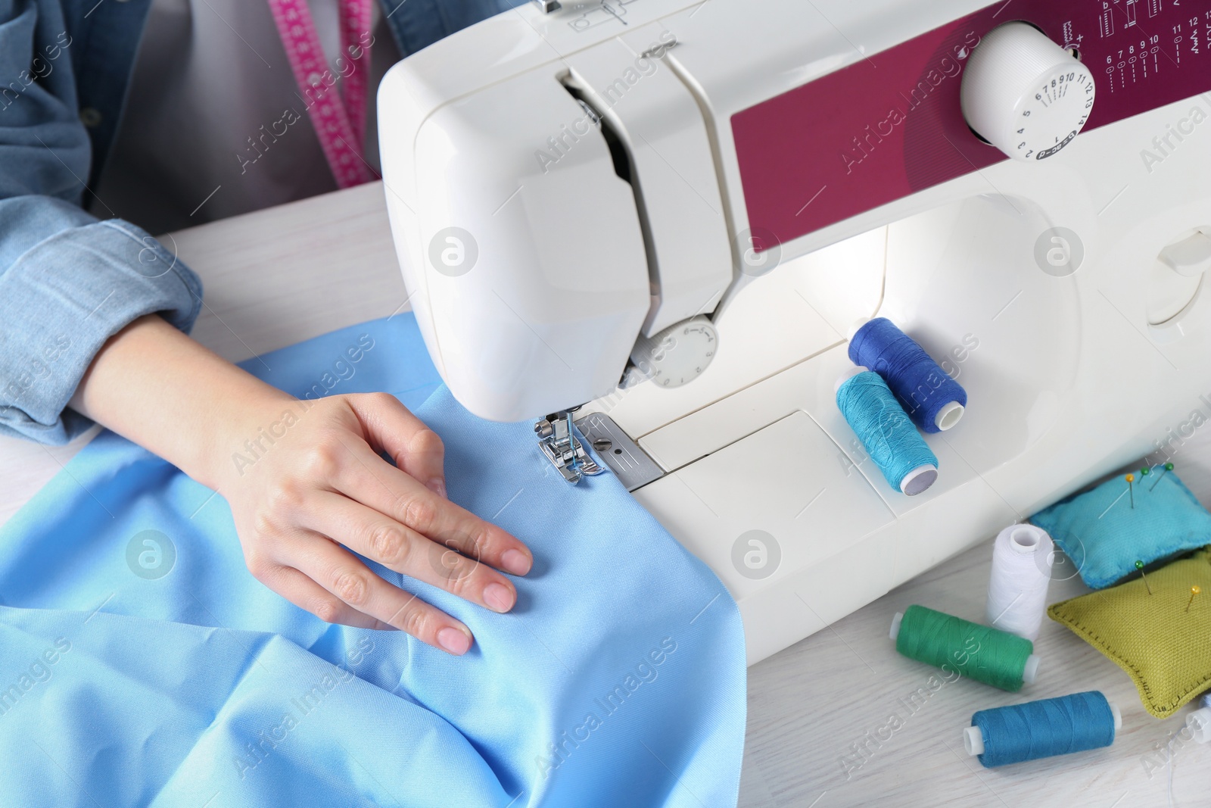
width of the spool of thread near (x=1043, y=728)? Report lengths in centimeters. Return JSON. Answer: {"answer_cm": 2.2}
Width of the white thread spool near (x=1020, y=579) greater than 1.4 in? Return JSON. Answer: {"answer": false}
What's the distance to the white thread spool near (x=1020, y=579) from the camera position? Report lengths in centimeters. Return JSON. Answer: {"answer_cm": 60.1}
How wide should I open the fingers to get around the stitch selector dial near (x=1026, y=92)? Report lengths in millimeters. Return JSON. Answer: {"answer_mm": 44}
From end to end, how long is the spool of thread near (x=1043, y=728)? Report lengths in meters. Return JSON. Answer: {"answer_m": 0.063}
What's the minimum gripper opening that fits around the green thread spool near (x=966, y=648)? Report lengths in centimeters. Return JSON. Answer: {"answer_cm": 2.1}
